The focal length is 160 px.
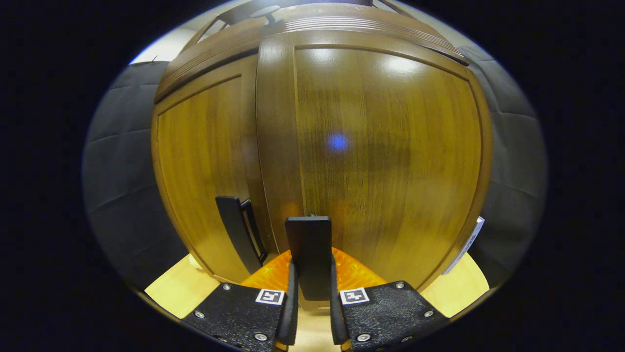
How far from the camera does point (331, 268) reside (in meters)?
0.097

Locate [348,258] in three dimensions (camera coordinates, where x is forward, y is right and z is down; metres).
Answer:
(0.112, 0.029, 0.074)

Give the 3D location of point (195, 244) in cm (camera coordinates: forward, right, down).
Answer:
(21.2, -22.9, 14.1)

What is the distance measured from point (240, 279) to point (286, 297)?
0.820 ft

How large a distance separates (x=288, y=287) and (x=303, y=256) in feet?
0.106

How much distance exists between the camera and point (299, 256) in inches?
4.04

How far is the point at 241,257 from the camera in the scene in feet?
0.532

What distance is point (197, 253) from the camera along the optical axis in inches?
8.84

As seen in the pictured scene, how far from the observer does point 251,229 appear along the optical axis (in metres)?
0.158

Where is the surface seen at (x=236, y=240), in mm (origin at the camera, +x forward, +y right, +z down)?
(153, -90, 80)

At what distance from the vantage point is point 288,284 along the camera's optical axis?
75 mm

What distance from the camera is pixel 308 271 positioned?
101mm

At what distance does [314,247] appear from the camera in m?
0.103

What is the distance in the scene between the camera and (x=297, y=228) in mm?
107
